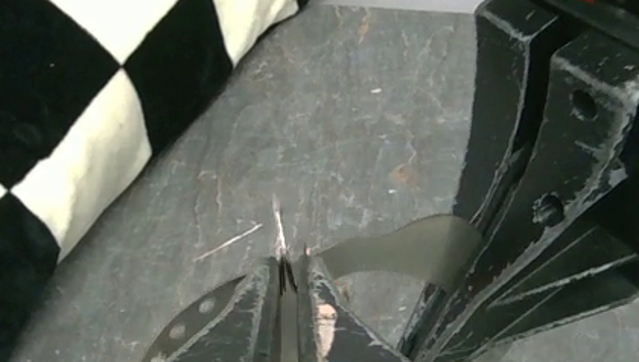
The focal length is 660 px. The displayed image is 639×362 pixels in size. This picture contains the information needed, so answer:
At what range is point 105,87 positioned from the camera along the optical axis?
0.561 meters

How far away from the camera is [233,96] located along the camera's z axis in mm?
737

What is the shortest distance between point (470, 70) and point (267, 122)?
0.220 meters

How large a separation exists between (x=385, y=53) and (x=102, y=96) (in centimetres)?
32.4

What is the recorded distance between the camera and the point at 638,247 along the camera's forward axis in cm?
19.1

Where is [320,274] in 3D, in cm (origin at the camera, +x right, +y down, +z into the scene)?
(0.0, 1.9, 13.2)

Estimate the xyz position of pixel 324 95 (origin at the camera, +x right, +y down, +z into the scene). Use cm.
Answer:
(0.5, -9.2, 70.8)

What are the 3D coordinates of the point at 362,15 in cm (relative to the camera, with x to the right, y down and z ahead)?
(5.1, -19.9, 79.7)

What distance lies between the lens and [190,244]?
1.967 feet

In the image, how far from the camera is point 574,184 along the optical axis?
0.164m

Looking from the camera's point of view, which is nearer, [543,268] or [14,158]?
[543,268]

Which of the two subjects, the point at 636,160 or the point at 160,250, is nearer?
the point at 636,160

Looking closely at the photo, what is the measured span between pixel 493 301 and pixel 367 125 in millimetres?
476

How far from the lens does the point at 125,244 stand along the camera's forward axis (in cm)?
61.4

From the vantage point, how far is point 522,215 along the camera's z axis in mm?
180

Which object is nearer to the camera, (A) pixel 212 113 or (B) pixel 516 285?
(B) pixel 516 285

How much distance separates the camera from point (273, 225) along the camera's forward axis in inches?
23.50

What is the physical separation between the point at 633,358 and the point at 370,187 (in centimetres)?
25.5

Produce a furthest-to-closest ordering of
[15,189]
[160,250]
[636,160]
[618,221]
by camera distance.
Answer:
[160,250] > [15,189] > [618,221] > [636,160]

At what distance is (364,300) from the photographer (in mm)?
526

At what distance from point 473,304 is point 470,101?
1.615ft

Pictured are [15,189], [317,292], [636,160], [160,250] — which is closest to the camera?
[317,292]
